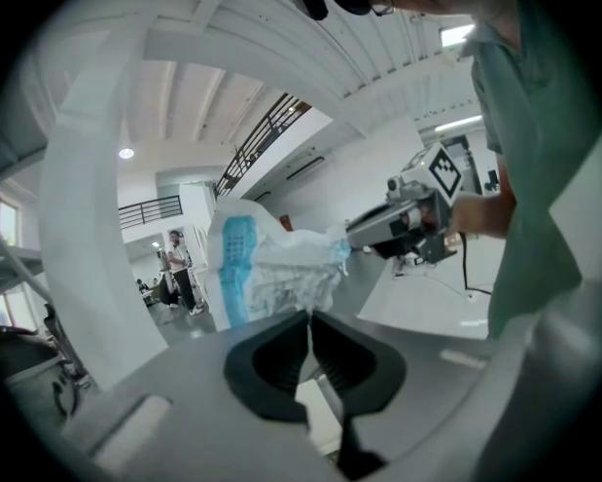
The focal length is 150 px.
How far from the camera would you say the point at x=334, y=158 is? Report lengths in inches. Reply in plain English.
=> From where the picture was taken, the point at x=334, y=158 is about 136.1 in away.
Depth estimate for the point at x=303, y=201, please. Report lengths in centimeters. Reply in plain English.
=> In this image, the depth of the point at x=303, y=201 is roughly 444.9 cm.
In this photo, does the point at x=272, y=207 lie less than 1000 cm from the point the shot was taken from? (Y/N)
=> Y
